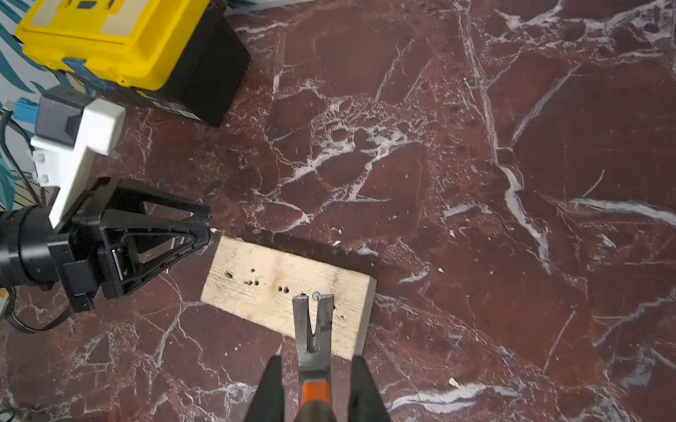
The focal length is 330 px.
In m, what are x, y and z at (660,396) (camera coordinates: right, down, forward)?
(0.262, 0.140, 0.298)

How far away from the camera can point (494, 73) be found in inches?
16.36

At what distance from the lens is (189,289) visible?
45.7 centimetres

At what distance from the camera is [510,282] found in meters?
0.35

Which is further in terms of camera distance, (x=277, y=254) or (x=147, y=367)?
(x=147, y=367)

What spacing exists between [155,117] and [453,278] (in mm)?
568

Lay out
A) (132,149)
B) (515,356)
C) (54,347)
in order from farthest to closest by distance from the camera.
(132,149) → (54,347) → (515,356)

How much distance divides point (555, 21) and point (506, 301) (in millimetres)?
325

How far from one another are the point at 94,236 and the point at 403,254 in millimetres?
300

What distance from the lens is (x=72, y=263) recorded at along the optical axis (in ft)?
0.72

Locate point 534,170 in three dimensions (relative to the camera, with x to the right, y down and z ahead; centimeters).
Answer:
(21.3, -4.3, 37.2)

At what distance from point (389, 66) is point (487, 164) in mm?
189

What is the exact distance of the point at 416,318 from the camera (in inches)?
14.36

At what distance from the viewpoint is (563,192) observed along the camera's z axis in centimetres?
35.8

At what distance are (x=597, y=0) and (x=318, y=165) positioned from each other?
387 millimetres

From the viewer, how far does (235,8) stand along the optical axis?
628 millimetres

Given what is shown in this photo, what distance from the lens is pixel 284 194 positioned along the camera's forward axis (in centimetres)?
45.4

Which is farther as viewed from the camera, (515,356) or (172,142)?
(172,142)

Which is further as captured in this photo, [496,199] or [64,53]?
[64,53]

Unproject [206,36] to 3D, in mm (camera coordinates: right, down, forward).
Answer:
(-187, -230, 433)

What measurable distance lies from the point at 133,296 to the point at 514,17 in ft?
2.13

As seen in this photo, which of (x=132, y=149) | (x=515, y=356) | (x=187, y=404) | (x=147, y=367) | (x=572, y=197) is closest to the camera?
(x=515, y=356)

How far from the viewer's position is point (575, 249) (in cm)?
34.2
